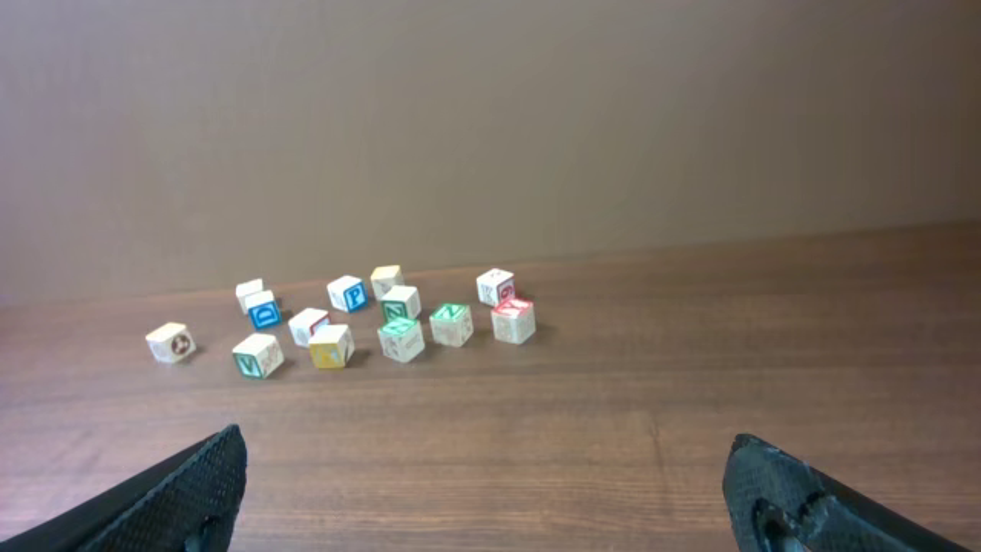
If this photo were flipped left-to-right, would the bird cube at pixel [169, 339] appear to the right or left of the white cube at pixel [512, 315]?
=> right
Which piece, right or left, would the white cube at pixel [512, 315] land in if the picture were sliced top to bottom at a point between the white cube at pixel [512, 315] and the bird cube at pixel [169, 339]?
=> right
